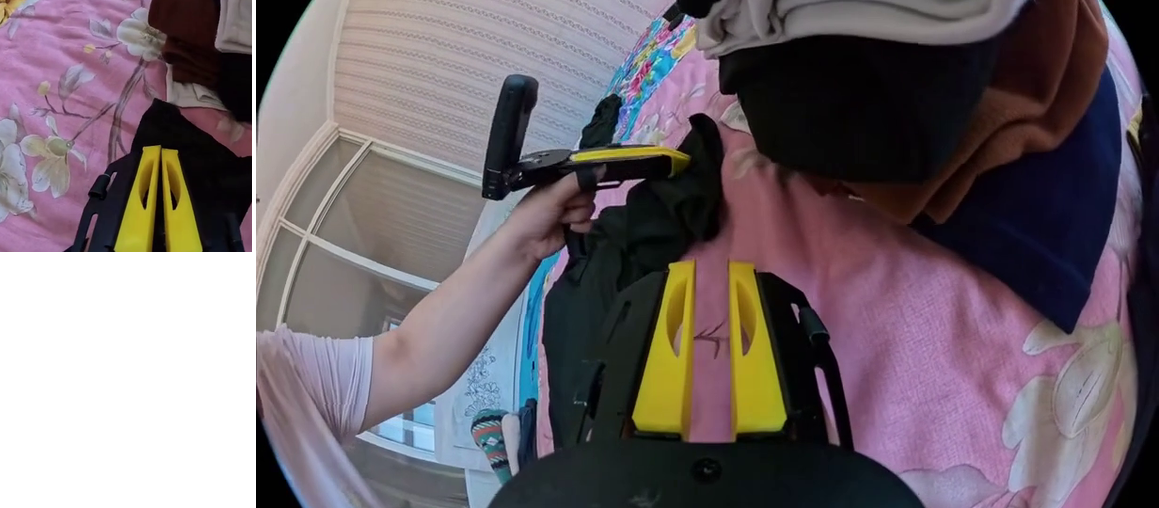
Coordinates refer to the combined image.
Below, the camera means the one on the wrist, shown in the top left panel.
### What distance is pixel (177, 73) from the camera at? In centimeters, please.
Around 20.9 cm.

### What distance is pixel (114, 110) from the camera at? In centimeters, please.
Around 20.3 cm.

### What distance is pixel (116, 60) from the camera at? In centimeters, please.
Around 22.0 cm.

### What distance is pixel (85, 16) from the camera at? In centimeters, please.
Around 24.9 cm.

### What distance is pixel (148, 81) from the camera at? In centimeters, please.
Around 21.1 cm.

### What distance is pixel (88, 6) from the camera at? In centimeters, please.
Around 25.5 cm.

